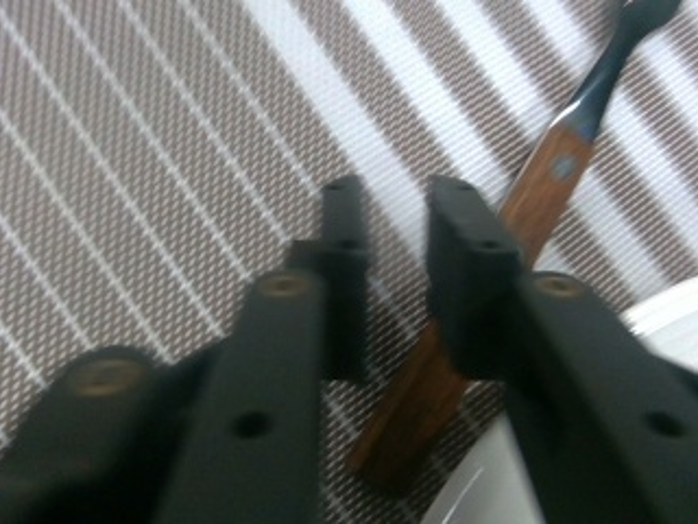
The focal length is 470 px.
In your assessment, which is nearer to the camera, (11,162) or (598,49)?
(11,162)

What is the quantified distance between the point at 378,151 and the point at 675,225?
85mm

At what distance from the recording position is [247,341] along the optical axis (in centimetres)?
6.5

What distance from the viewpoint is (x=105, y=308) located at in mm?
106

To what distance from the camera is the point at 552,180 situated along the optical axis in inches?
4.80

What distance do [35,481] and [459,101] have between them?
11.5 cm

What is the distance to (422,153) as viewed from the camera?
0.120 m

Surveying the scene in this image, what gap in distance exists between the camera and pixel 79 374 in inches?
2.45

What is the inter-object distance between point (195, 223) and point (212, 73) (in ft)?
0.121

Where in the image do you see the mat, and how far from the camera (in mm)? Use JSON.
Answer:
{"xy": [97, 164], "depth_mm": 109}

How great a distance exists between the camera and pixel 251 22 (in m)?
0.117

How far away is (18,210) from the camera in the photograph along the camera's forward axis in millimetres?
105

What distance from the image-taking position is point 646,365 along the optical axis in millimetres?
59

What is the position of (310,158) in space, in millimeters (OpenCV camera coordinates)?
(-9, -25, 116)

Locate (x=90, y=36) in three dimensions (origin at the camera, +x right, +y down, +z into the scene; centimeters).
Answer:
(-6.0, -5.3, 11.1)

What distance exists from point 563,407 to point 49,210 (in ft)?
0.359

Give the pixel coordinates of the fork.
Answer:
(513, 234)

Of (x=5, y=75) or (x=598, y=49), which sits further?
(x=598, y=49)
